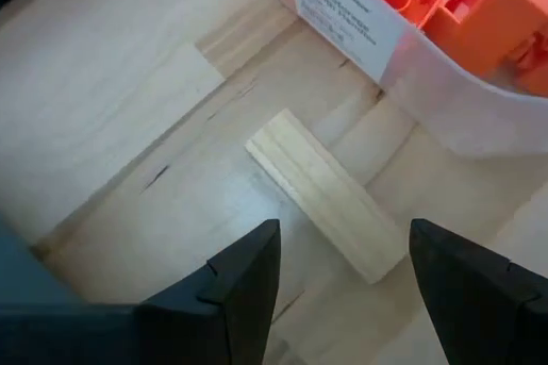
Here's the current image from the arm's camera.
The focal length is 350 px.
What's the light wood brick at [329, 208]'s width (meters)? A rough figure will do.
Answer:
0.02 meters
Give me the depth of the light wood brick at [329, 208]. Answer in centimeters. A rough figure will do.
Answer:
14 centimeters
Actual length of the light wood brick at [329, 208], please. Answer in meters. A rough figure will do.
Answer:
0.08 meters
